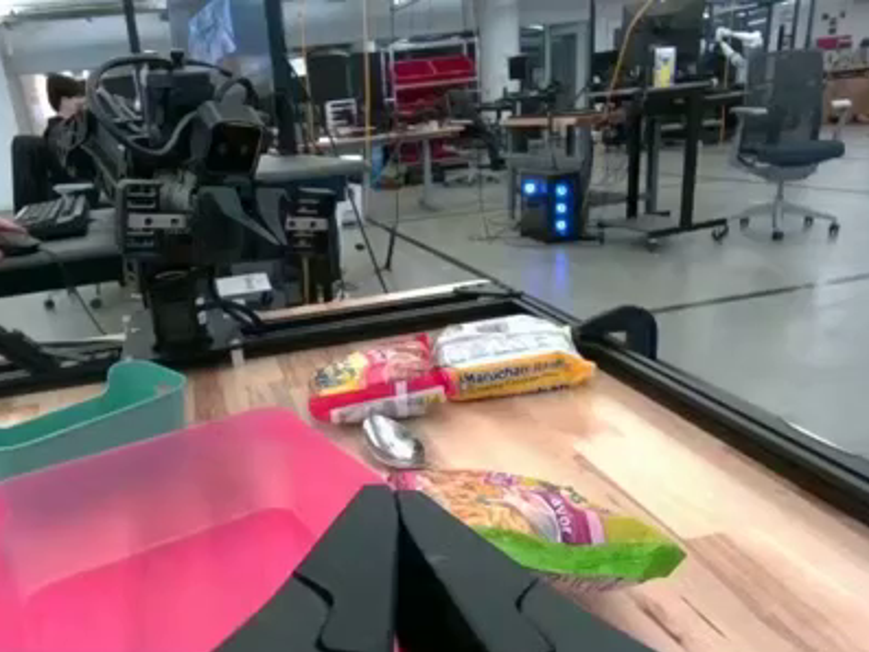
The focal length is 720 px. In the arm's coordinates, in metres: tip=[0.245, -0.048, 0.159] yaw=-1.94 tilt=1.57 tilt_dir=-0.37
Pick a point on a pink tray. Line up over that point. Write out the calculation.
Pink tray: at (141, 543)
Spot straight below the gripper: below the image
Gap right in the image ≈ -0.142 m
Gap up in the image ≈ 0.282 m
Image right, in the arm's axes = (cos(yaw), sin(yaw)) = (cos(-1.94), sin(-1.94)) = (-0.361, -0.933)
Image up, in the arm's axes = (-sin(yaw), cos(yaw)) = (0.933, -0.361)
Move = gap right × image right + gap up × image up = -0.142 × (-0.361, -0.933) + 0.282 × (0.933, -0.361) = (0.314, 0.031) m
New position = tip + move = (0.245, -0.048) + (0.314, 0.031) = (0.559, -0.017) m
Length of the move = √(0.314² + 0.031²) = 0.316 m
Lined up before moving (within 0.02 m)? 0.316 ≥ 0.02, so no
